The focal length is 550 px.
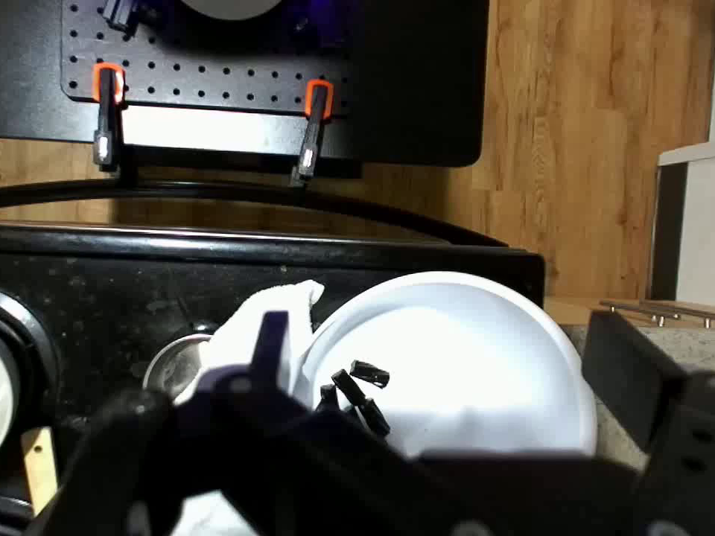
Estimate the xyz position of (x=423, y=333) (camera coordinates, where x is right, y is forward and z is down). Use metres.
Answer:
(0.069, 0.580, 0.069)

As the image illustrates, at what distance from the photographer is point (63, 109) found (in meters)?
0.556

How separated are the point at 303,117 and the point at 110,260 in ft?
0.833

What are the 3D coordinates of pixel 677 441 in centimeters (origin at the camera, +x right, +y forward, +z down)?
(5.3, 9.3, 2.9)

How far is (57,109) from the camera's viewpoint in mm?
555

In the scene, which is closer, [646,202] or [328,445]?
[328,445]

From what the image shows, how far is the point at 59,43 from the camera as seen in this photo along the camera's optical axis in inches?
21.54

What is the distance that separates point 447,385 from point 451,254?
146 millimetres

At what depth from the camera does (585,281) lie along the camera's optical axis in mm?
1776

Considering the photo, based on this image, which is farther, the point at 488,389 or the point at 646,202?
the point at 646,202

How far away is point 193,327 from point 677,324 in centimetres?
70.2

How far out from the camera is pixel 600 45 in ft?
5.714

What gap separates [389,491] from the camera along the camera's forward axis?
78 millimetres

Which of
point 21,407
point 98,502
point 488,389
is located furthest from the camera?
point 488,389

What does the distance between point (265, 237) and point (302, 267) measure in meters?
0.050

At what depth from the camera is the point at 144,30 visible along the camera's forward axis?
1.810 ft

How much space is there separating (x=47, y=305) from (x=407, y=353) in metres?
0.373

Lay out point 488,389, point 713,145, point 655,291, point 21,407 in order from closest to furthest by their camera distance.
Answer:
point 21,407
point 488,389
point 713,145
point 655,291

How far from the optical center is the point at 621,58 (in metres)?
1.758

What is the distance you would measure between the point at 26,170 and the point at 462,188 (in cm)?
121.0

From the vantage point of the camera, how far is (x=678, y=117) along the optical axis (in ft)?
5.920

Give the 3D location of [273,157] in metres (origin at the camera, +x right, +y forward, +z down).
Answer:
(-0.094, 0.607, -0.124)
